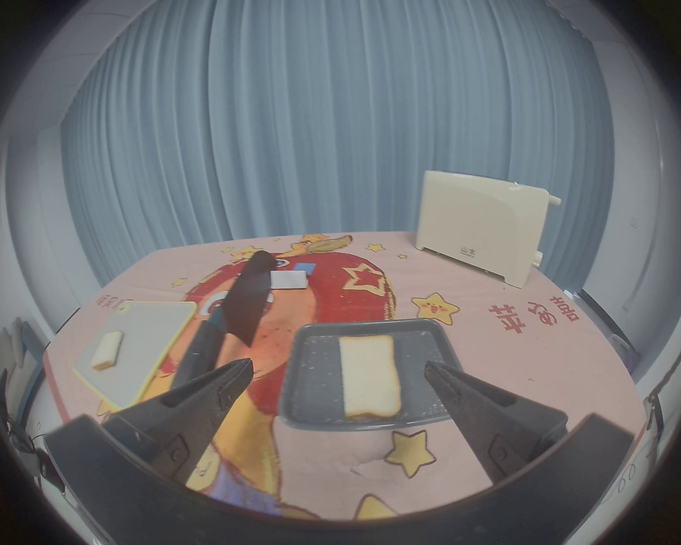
What's the distance from my viewpoint to the spot at (453, 326)? (Unit: centimeters) -> About 19.1 centimetres.
For my depth test, please say which of the spot at (490, 218) and the grey tray-like plate at (311, 384) is the farther object. -> The spot at (490, 218).
Depth to the bread slice at (367, 375), please. (Unit: centimeters) -> About 14.2 centimetres.
Is the spot at (327, 321) farther from the camera than the spot at (283, 424)? Write 1 for yes and 0 for no. -> 1
Depth of the spot at (505, 324) from the viewer? (Unit: centimeters) -> About 17.9 centimetres.
Can you tell how far the spot at (217, 165) is from the camera? (Unit: centimeters) -> About 76.4 centimetres.
What's the camera's distance to the spot at (349, 186)? (Unit: centimeters) -> About 83.8 centimetres.
Please determine how far apart the bread slice at (367, 375) and the grey tray-like plate at (311, 384) are. (Unit: centimeters) -> About 4.9 centimetres.
